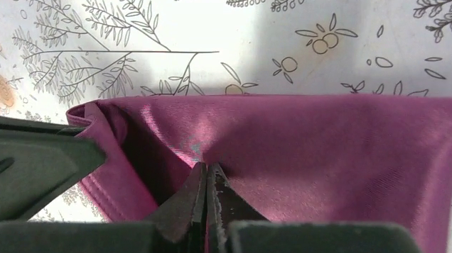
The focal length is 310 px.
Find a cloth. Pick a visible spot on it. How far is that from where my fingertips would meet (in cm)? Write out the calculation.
Where the fingertips would meet: pixel (207, 169), depth ≈ 14.9 cm
Cloth: pixel (328, 159), depth ≈ 11.3 cm
Ahead = object depth - fingertip depth = 11.3 - 14.9 = -3.6 cm
Right of the fingertips ≈ 4.5 cm
Down from the fingertips ≈ -0.8 cm
Total distance = √(ahead² + right² + down²) = √((-3.6)² + 4.5² + (-0.8)²) = 5.8 cm
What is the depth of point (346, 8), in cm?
9.6
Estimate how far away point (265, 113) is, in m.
0.121
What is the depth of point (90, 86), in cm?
18.7
